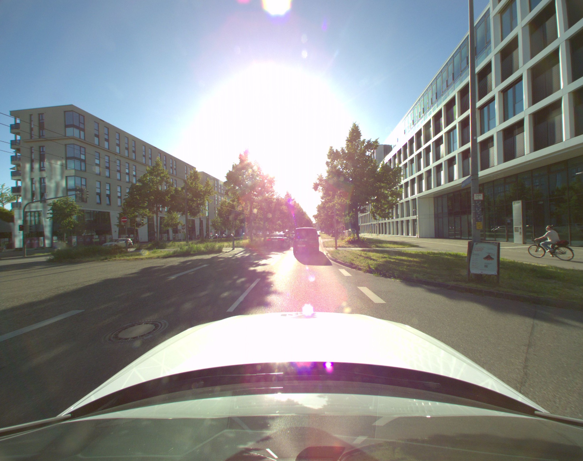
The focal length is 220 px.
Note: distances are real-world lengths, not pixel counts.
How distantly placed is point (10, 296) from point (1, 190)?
6789 cm

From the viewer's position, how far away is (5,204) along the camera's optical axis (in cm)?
4653

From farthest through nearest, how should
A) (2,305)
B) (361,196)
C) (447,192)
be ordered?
(447,192) → (361,196) → (2,305)

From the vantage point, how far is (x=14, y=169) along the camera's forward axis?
41.3 metres

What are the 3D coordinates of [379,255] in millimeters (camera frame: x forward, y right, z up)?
(12343, 4769, -1466)

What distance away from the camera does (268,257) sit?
12551 millimetres

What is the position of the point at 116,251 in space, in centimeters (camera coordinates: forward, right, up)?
(1703, -1398, -171)

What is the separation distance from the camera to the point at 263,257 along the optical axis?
42.2ft

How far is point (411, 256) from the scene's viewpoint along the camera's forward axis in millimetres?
11862

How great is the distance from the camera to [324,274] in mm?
7892

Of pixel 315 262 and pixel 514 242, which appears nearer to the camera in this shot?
pixel 315 262

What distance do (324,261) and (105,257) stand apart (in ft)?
42.7

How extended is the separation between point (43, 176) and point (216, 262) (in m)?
52.0

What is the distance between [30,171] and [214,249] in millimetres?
50001

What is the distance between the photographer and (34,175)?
3990 cm

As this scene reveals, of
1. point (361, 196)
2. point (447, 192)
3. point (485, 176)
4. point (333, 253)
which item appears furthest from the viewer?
point (447, 192)

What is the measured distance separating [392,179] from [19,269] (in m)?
23.9

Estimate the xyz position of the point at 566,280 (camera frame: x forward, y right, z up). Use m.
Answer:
(6.73, 8.37, -1.55)

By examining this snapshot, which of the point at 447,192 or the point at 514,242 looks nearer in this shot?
the point at 514,242

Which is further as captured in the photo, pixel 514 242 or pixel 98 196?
pixel 98 196

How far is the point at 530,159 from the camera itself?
16674 millimetres

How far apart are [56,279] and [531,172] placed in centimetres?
3116

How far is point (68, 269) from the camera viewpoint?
31.7 feet
